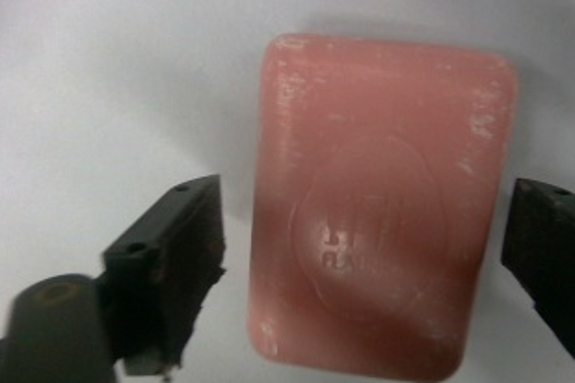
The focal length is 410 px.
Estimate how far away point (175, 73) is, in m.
0.111
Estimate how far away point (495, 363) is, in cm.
12.8
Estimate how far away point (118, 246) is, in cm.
6.6
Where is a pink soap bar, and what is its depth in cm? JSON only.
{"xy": [376, 203], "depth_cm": 8.5}
